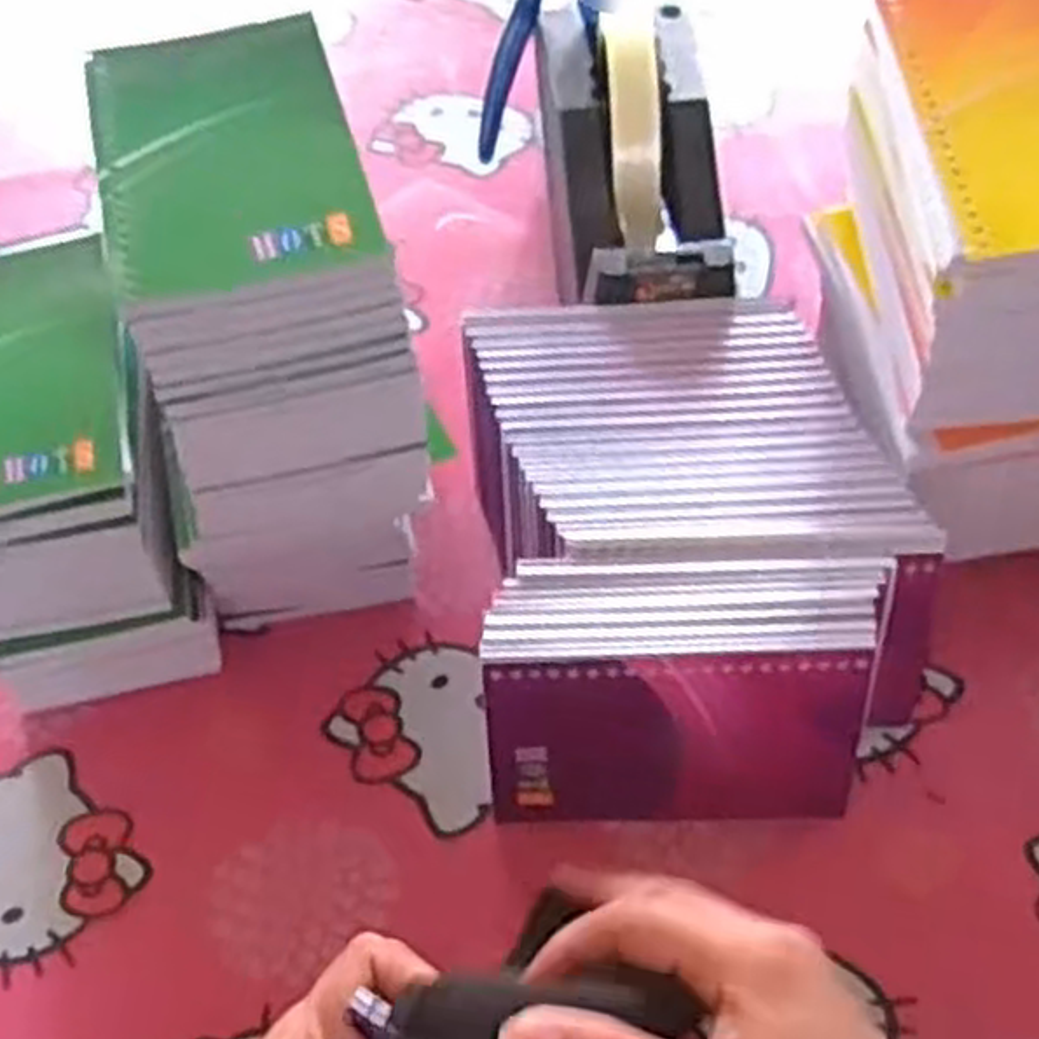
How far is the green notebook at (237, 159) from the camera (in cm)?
38.8
